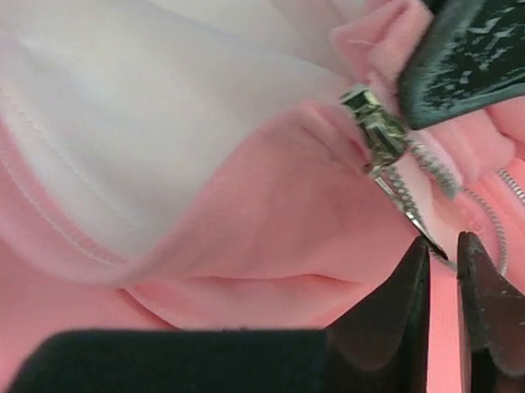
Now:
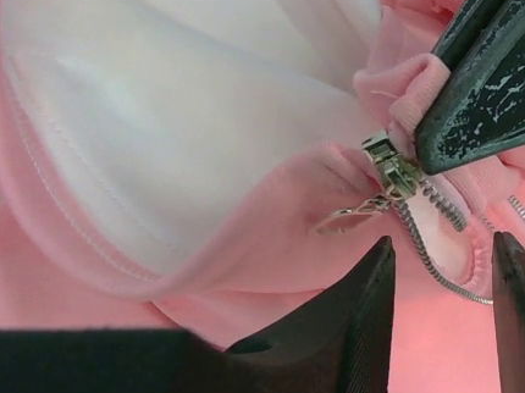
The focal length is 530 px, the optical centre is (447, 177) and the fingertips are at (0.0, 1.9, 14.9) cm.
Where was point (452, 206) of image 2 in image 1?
[441, 168]
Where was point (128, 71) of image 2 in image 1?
[99, 53]
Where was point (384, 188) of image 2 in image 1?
[367, 150]
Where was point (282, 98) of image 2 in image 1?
[262, 77]
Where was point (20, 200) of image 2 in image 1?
out of view
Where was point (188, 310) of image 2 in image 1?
[164, 298]
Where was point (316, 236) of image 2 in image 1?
[298, 211]
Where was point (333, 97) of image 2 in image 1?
[316, 75]
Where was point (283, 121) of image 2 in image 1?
[263, 100]
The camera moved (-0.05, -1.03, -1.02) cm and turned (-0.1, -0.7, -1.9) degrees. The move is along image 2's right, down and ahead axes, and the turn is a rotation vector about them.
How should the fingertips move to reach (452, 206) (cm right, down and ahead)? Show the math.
In image 1: (441, 168)
Lens distortion: small
Corrected for the turn = (441, 168) rotated by (0.1, 0.7, 1.9) degrees = (448, 167)
Shift in y = 167 − 206 = -39 px
Pixels from centre = 167 − 177 = -10 px
Depth = (focal length × move down − pixels from centre × move ahead) / shift = (530 × (-1.03) − (-10) × (-1.02)) / (-39) = (-545.9 − 10.2) / (-39) = -556.1 / (-39) = 14.3 cm
Right of the camera = (x − centre x) × depth / focal length = (452 − 447) × 14.3 / 530 = 0.1 cm
Down from the camera = (y − centre y) × depth / focal length = (206 − 177) × 14.3 / 530 = 0.8 cm
From the fingertips = (right, down, depth) − fingertips = (0.1, 0.8, 14.3) − (0.0, 1.9, 14.9) = (0.1, -1.1, -0.6) cm
Between the fingers? maybe
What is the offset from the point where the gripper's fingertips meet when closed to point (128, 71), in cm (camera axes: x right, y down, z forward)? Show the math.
In image 1: (99, 53)
Lens distortion: small
Corrected for the turn = (99, 53) rotated by (0.1, 0.7, 1.9) degrees = (112, 42)
Shift in y = 42 − 71 = -29 px
Pixels from centre = 42 − 177 = -135 px
Depth = (focal length × move down − pixels from centre × move ahead) / shift = (530 × (-1.03) − (-135) × (-1.02)) / (-29) = (-545.9 − 137.7) / (-29) = -683.6 / (-29) = 23.6 cm
Right of the camera ≈ -14.4 cm
Down from the camera ≈ -4.8 cm
From the fingertips = (right, down, depth) − fingertips = (-14.4, -4.8, 23.6) − (0.0, 1.9, 14.9) = (-14.4, -6.7, 8.7) cm
Between the fingers? no
